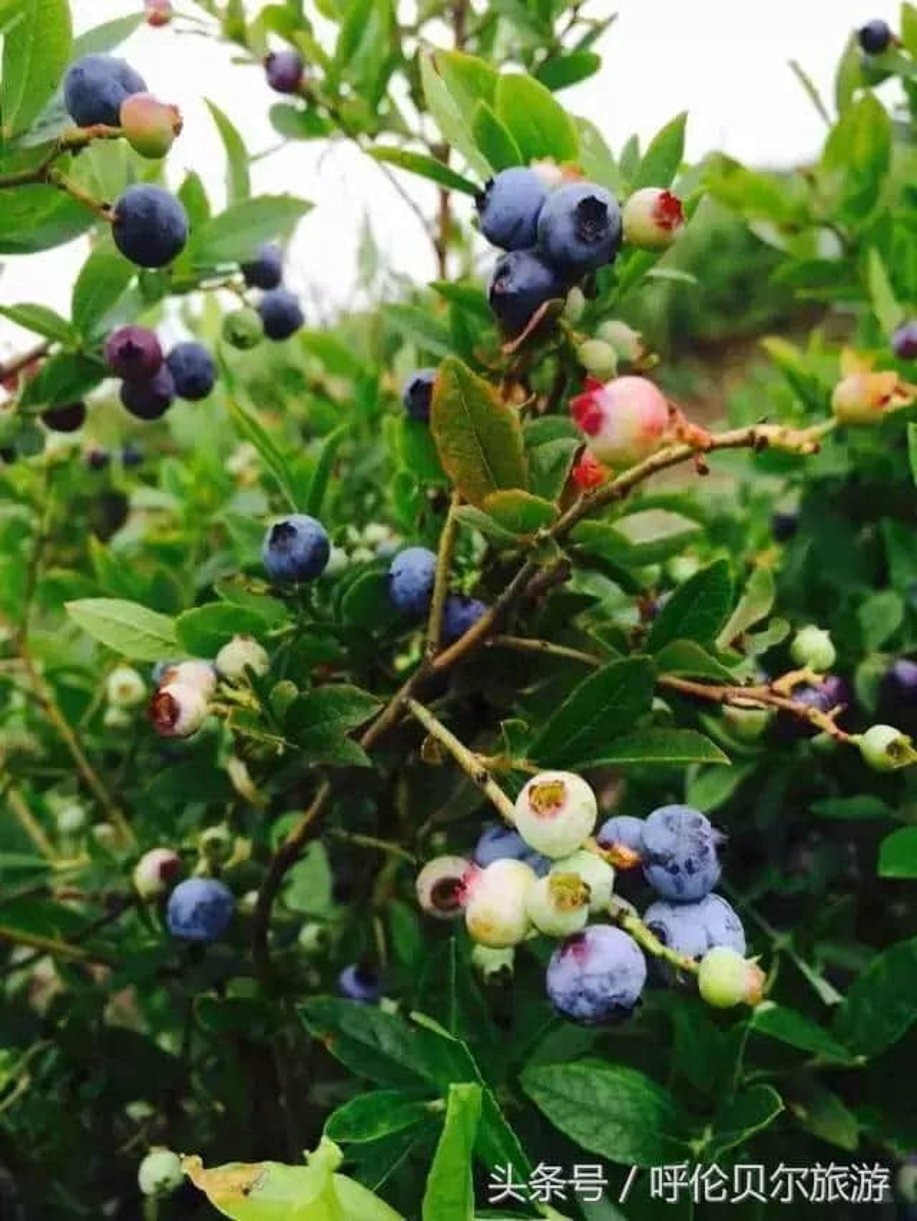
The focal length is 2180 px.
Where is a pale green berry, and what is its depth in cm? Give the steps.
Position in the image: (499, 903)
Edge pixels: (492, 946), (507, 859)
Size in the image = sqrt((507 - 492)**2 + (946 - 859)**2) = 88 px
Actual size ~ 1.3 cm
Distance = focal length * actual size / size in the image = 2180 * 1.3 / 88 = 32.2 cm
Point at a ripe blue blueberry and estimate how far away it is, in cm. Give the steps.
Position in the image: (596, 976)
Edge pixels: (560, 1012), (632, 939)
Size in the image = sqrt((632 - 560)**2 + (1012 - 939)**2) = 103 px
Actual size ~ 1.5 cm
Distance = focal length * actual size / size in the image = 2180 * 1.5 / 103 = 31.7 cm
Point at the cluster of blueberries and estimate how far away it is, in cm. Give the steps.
Position in the image: (581, 889)
Edge pixels: (437, 857), (744, 943)
Size in the image = sqrt((744 - 437)**2 + (943 - 857)**2) = 319 px
Actual size ~ 4.7 cm
Distance = focal length * actual size / size in the image = 2180 * 4.7 / 319 = 32.1 cm
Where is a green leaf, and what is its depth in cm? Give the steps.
Position in the image: (387, 1045)
Edge pixels: (300, 1012), (479, 1079)
Size in the image = sqrt((479 - 300)**2 + (1079 - 1012)**2) = 191 px
Actual size ~ 3.3 cm
Distance = focal length * actual size / size in the image = 2180 * 3.3 / 191 = 37.7 cm
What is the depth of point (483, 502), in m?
0.350
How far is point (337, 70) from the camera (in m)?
0.509
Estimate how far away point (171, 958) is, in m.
0.449
